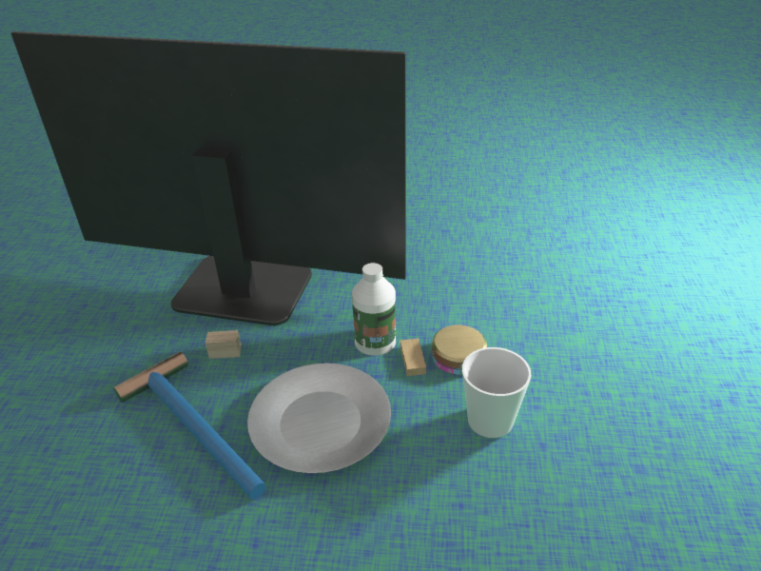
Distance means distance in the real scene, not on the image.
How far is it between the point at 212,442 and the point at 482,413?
14.42 inches

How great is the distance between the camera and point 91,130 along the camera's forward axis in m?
1.054

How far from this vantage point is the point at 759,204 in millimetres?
1389

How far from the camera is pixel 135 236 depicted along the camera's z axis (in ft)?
3.841

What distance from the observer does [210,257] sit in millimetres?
1262

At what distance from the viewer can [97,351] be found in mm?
1072

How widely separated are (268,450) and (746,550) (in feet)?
1.964

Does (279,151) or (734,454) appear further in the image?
(279,151)

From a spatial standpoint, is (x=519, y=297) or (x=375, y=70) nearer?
(x=375, y=70)

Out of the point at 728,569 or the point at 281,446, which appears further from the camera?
the point at 281,446

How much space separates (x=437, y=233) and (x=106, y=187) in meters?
0.622

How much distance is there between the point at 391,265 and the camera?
107.8 cm

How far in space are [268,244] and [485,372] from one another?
42.9 cm

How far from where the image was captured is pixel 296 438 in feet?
3.003

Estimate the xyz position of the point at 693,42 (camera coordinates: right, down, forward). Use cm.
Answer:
(106.8, -82.8, 223.4)

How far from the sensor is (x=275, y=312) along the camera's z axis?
1.125 meters

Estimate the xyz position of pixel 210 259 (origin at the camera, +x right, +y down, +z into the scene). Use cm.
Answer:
(-32.5, -5.0, 125.7)
